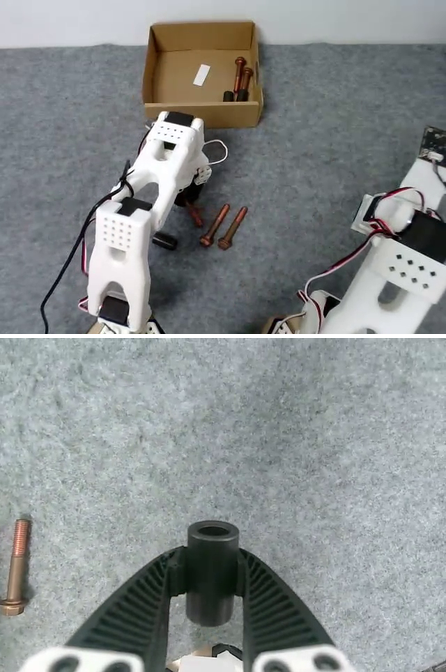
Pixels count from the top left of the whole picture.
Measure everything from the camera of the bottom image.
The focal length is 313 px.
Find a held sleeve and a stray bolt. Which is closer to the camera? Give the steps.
Held sleeve: pixel (212, 547), depth ≈ 11.6 cm
Stray bolt: pixel (16, 565), depth ≈ 24.8 cm
Comparison: 11.6 < 24.8
Closer: held sleeve
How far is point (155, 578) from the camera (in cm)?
11.1
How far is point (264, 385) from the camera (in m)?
0.26
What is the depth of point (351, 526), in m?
0.26
